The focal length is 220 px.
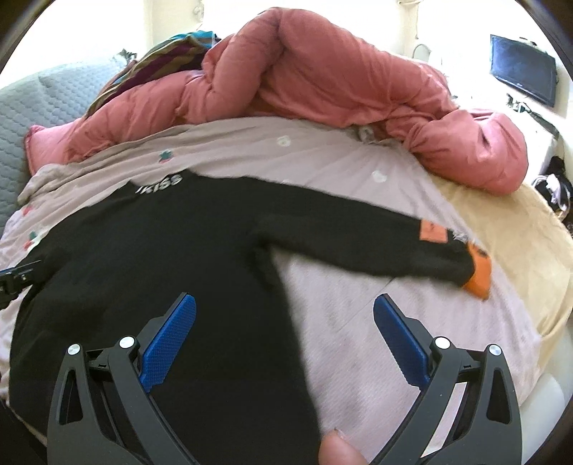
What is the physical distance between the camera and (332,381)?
0.446ft

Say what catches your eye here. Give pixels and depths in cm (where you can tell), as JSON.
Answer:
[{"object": "beige blanket", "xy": [512, 233]}, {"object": "bunched pink duvet", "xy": [322, 86], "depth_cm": 43.7}, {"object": "orange cuff", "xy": [478, 275]}]

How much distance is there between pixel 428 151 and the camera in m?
0.389

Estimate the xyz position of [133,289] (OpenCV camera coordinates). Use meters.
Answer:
(-0.165, 0.059, 0.193)

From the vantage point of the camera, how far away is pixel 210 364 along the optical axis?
0.480 feet

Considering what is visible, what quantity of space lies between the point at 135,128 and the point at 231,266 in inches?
21.48

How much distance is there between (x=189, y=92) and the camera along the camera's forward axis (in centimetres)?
46.0

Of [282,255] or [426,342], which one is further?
[282,255]

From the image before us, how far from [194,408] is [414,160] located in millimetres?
567

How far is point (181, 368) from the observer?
14.0 centimetres

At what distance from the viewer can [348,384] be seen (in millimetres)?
131

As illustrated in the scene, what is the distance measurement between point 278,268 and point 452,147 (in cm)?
43.8

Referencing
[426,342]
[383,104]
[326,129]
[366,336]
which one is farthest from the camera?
[326,129]

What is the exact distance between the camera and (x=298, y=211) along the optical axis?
0.980 ft

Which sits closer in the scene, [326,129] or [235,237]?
[235,237]

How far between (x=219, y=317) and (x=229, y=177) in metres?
0.263

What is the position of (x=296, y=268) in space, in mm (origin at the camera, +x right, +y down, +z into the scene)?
(12, 35, 227)

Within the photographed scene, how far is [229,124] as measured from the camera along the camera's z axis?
509 mm
